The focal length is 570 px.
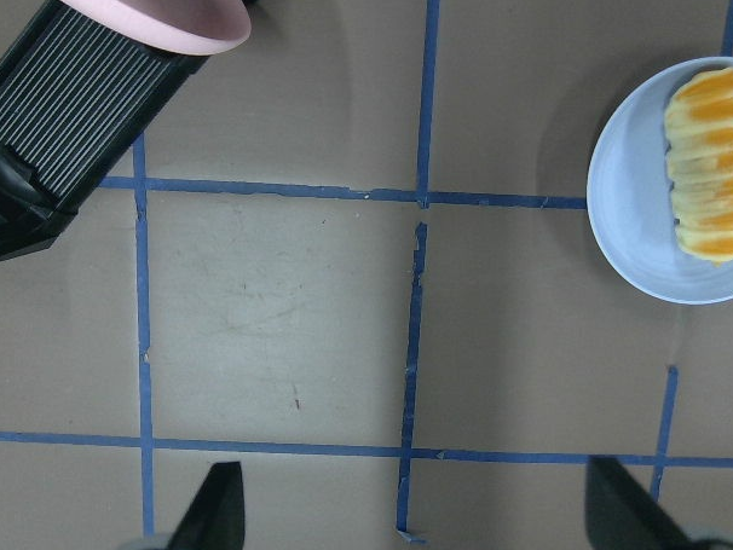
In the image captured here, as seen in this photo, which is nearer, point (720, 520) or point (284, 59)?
point (284, 59)

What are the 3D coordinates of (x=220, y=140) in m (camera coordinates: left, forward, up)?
(0.122, 0.473, 0.112)

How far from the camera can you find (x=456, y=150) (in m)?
0.475

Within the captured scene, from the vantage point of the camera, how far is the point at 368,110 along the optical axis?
1.532ft

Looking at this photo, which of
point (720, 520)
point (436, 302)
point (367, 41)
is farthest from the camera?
point (720, 520)

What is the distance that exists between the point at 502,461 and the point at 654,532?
459mm

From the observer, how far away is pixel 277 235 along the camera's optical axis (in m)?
0.492

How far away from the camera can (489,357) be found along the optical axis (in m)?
0.517

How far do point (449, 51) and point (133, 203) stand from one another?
29.4 cm

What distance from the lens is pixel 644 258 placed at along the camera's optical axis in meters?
0.490

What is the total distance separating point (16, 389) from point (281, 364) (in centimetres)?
24.7

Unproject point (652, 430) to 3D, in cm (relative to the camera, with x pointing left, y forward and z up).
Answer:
(-27.0, 53.2, -14.7)

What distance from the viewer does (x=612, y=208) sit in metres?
0.481

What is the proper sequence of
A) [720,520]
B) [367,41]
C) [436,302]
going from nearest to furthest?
[367,41]
[436,302]
[720,520]

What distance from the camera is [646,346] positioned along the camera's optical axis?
0.514m

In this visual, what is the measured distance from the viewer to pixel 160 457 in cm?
54.1

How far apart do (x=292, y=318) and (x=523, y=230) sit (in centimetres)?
21.8

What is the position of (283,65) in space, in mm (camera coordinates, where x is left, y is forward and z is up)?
(67, 458, 170)

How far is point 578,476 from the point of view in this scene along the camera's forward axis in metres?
0.542

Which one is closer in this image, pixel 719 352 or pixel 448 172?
pixel 448 172

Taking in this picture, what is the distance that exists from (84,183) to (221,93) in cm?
13.6

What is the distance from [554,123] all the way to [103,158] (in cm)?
37.4

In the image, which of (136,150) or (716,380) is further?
(716,380)
